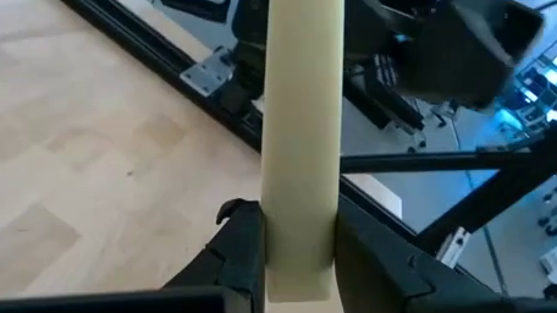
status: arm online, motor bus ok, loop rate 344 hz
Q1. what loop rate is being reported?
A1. 344 hz

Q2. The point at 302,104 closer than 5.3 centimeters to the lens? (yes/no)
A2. No

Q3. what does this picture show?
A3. a black gripper is holding a long pale yellow object upright in front of the camera, with a wooden surface and black metal framing behind it.

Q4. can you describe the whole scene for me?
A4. a long, smooth, pale yellow piece is held between two black gripper fingers in the middle of the view. on the left is a light wooden surface edged by a black metal rail. to the right there's more black framing and equipment, with a grey floor and some bluish light in the background.

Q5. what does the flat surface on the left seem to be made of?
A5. light-coloured wood

